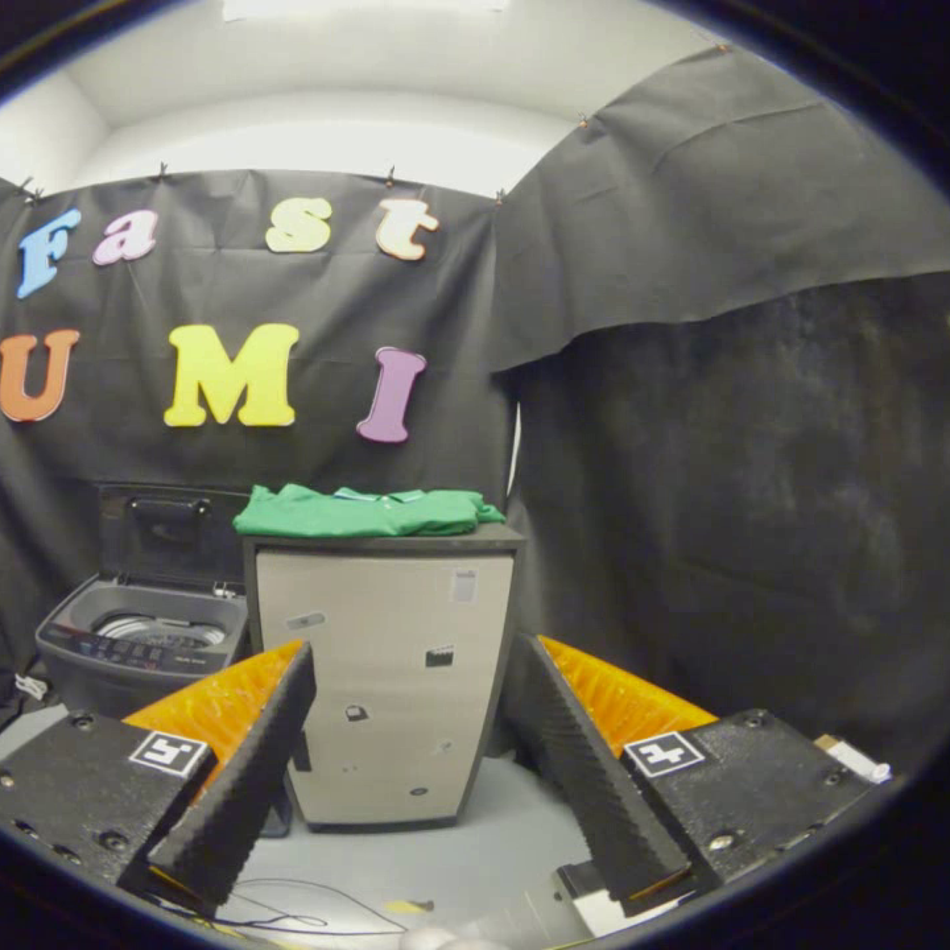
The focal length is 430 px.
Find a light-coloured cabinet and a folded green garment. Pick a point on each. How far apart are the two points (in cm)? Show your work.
Light-coloured cabinet: pixel (395, 688), depth ≈ 54.8 cm
Folded green garment: pixel (363, 511), depth ≈ 58.1 cm
Gap in the image plane ≈ 30.0 cm
Depth gap = 58.1 - 54.8 = 3.3 cm
Straight-line distance = sqrt(gap in the image plane^2 + depth gap^2) = sqrt(30.0^2 + 3.3^2) = 30.2 cm
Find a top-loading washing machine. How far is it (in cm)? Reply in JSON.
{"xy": [143, 648], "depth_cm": 52.0}
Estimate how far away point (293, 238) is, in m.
1.01
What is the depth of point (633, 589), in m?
0.75
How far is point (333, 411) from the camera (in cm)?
113.6
